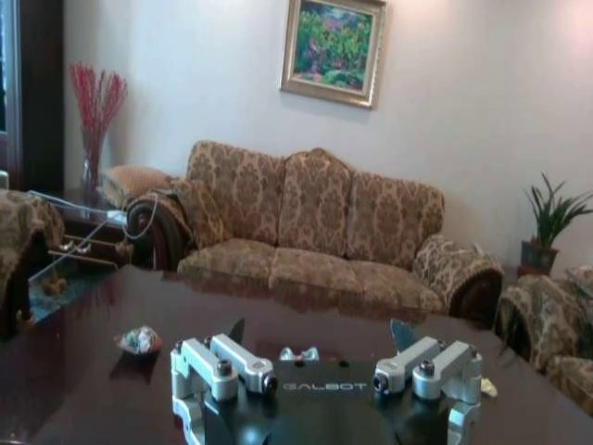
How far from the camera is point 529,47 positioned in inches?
100.69

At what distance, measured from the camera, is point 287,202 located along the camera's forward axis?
235.4 centimetres

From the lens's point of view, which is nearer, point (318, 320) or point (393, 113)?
point (318, 320)

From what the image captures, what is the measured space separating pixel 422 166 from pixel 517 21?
3.864ft

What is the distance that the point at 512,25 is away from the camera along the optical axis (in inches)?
99.73

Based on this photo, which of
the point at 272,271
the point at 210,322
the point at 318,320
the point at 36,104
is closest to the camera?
the point at 210,322

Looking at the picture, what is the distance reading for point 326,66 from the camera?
253.3cm

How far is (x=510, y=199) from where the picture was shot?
106.49 inches

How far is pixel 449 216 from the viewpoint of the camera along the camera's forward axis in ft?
8.89

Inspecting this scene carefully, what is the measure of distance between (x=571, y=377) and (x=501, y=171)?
1.70 meters

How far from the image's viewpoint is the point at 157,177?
2266mm

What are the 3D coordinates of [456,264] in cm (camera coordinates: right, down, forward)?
(98.1, 18.4, 188.5)

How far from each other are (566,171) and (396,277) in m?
1.96

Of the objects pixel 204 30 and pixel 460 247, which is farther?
pixel 204 30

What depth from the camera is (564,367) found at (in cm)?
138.6

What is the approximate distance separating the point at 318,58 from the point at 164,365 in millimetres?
2235

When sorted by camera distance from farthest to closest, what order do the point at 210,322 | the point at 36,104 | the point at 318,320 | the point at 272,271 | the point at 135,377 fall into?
the point at 36,104
the point at 272,271
the point at 318,320
the point at 210,322
the point at 135,377

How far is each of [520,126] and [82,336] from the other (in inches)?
127.59

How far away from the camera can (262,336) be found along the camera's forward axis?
1022mm

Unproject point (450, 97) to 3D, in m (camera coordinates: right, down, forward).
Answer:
(1.301, -0.829, 2.594)

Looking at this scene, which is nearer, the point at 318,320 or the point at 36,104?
the point at 318,320

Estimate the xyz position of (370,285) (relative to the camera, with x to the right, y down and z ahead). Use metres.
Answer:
(0.431, 0.274, 1.854)

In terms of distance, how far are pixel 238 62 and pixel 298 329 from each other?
200.1 cm
